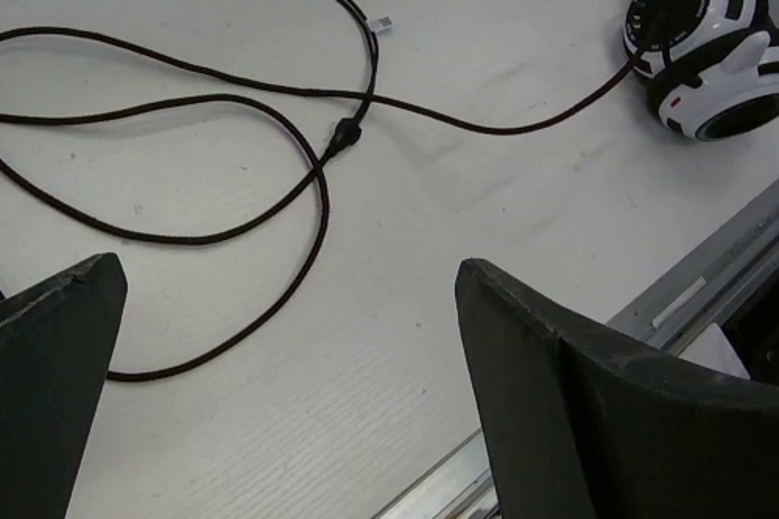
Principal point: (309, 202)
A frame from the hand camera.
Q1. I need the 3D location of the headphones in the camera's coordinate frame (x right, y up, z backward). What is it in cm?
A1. 29.7, 9.5, -43.7

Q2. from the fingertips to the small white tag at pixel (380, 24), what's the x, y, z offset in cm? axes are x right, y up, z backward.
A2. 5.6, 14.3, -28.3

